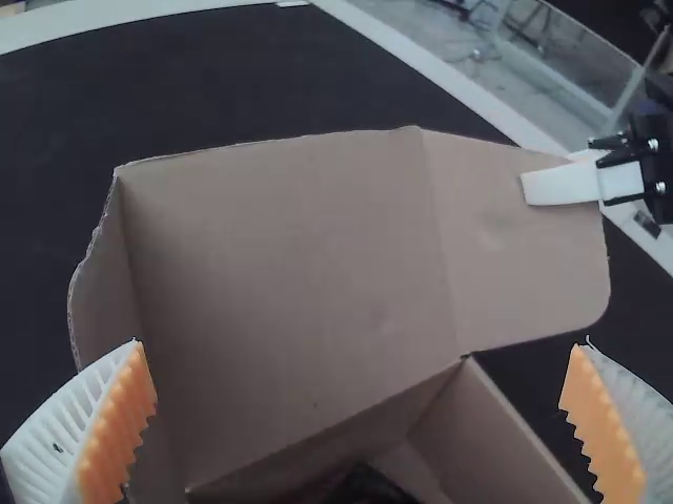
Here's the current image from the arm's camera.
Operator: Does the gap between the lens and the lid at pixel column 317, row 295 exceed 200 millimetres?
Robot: yes
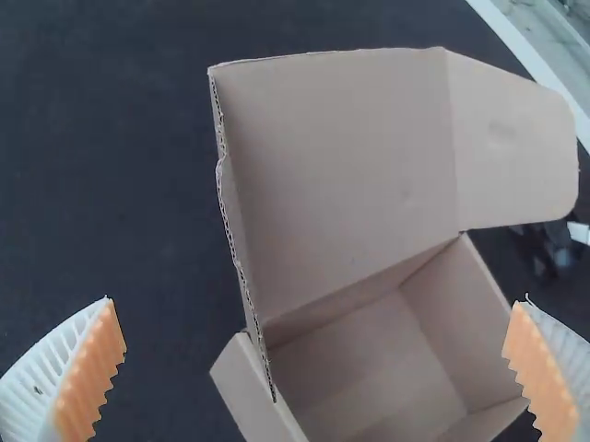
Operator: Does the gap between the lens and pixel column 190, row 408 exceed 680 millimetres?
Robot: no
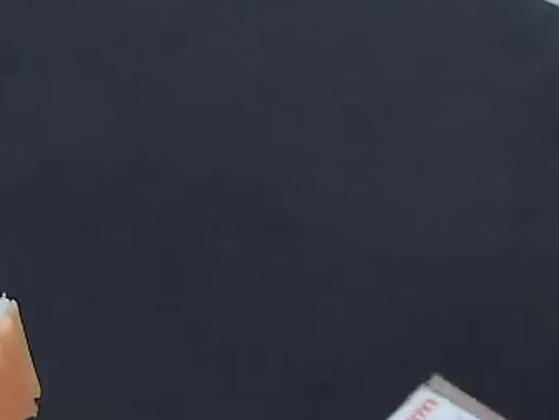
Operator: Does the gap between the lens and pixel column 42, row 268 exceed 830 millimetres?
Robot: no
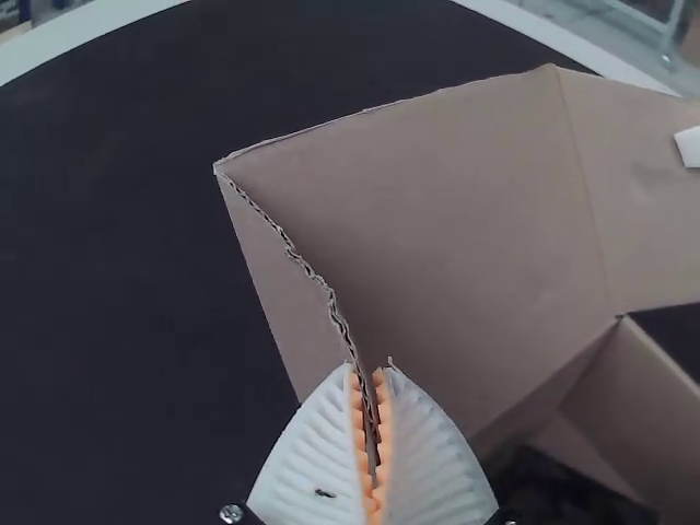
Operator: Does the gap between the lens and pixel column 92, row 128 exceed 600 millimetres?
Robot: no
